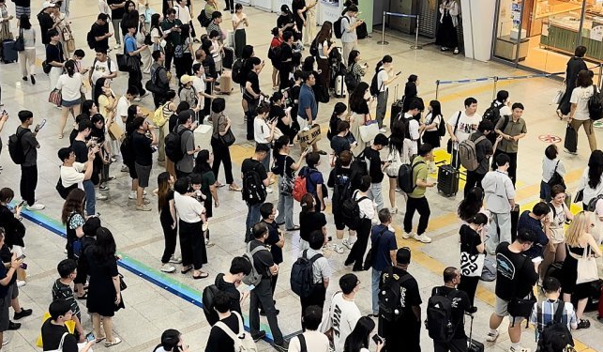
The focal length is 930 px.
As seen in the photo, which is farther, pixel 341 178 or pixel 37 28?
pixel 37 28

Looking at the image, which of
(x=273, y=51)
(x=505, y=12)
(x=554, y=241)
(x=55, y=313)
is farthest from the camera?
(x=505, y=12)

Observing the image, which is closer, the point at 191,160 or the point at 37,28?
the point at 191,160

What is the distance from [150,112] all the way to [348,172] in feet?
20.2

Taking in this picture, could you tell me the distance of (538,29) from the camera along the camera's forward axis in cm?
1916

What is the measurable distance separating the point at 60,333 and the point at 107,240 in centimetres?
137

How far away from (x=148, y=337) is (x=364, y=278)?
264cm

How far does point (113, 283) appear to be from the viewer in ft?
30.4

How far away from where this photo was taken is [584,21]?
18139mm

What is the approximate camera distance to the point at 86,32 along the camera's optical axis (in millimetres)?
21576

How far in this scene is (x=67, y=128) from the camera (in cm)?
1564

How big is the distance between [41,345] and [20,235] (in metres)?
1.93

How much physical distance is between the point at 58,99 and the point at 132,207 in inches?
126

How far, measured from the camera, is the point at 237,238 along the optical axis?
1213 centimetres

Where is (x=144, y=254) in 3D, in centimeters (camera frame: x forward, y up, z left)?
(1171, -97, 194)

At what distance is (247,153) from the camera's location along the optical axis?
48.6ft

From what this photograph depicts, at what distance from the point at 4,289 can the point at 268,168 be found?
4992mm

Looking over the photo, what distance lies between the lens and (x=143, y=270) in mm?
11311

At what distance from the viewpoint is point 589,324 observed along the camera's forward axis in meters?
10.2

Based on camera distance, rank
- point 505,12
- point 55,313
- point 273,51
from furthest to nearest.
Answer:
point 505,12, point 273,51, point 55,313

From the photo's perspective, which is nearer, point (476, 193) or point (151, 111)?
point (476, 193)

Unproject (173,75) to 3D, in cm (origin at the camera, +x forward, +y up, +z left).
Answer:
(1812, 196, 248)

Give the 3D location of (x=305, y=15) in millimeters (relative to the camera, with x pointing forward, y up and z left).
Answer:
(18602, 3229, -75)
